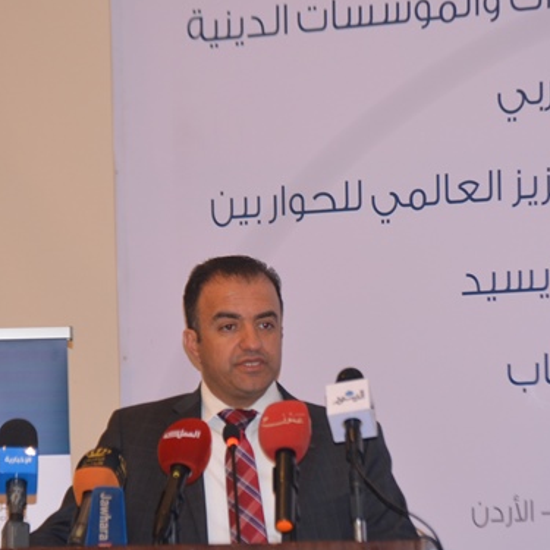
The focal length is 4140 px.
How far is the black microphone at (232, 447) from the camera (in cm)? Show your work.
Edge pixels: (228, 422), (241, 542)
Physical span parallel to the image plane ≈ 19.4 cm
Span in pixels = √((241 − 228)² + (542 − 422)²) = 121 px
Depth = focal length × physical span / span in pixels = 4140 × 19.4 / 121 = 663.8 cm
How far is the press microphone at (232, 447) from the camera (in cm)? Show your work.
Edge pixels: (228, 422), (241, 542)
Physical span parallel to the image plane ≈ 19.4 cm
Span in pixels = √((241 − 228)² + (542 − 422)²) = 121 px
Depth = focal length × physical span / span in pixels = 4140 × 19.4 / 121 = 663.8 cm
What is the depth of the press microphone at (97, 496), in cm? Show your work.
Edge pixels: (98, 446), (98, 546)
Physical span parallel to the image plane ≈ 16.0 cm
Span in pixels = 546 − 446 = 100 px
Depth = focal length × physical span / span in pixels = 4140 × 16.0 / 100 = 662.4 cm
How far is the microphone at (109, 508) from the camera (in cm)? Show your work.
Edge pixels: (100, 446), (98, 545)
Physical span parallel to the image plane ≈ 15.9 cm
Span in pixels = √((100 − 98)² + (545 − 446)²) = 99 px
Depth = focal length × physical span / span in pixels = 4140 × 15.9 / 99 = 664.9 cm
